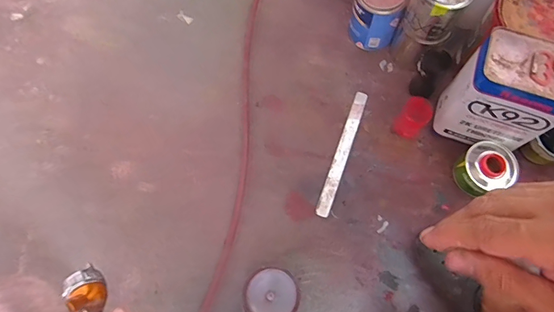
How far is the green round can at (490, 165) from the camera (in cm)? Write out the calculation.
Endpoints: (452, 170), (519, 170)
Real size ~ 13.3 cm
Size in the image = 519 - 452 = 67 px
Focal length ~ 380 px
Distance = focal length * real size / size in the image = 380 * 13.3 / 67 = 75.4 cm
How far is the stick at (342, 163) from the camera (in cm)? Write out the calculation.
Endpoints: (364, 92), (320, 217)
Real size ~ 27.6 cm
Size in the image = sqrt((364 - 320)**2 + (217 - 92)**2) = 133 px
Distance = focal length * real size / size in the image = 380 * 27.6 / 133 = 78.9 cm
